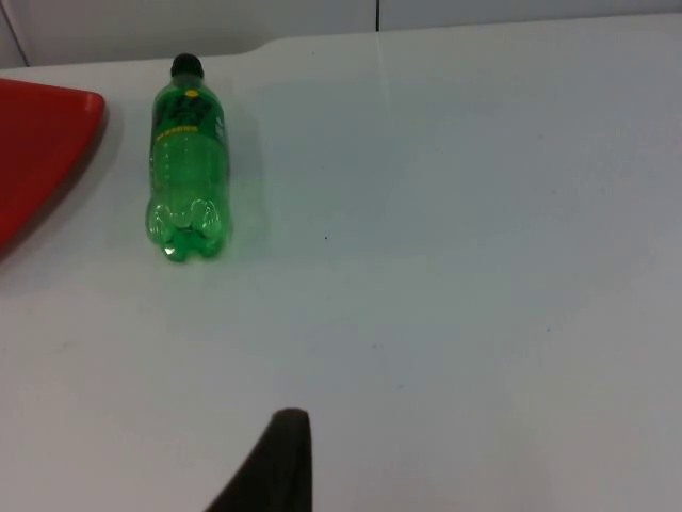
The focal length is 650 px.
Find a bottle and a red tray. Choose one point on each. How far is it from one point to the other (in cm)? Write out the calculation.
Bottle: at (188, 213), depth: about 48.9 cm
Red tray: at (48, 123), depth: about 63.4 cm
Offset across the image: about 19.5 cm
Depth offset = 63.4 - 48.9 = 14.5 cm
Total distance = sqrt(offset across the image^2 + depth offset^2) = sqrt(19.5^2 + 14.5^2) = 24.3 cm
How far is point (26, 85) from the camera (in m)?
0.655
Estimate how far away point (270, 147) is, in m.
0.606
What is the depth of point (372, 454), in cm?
40.6
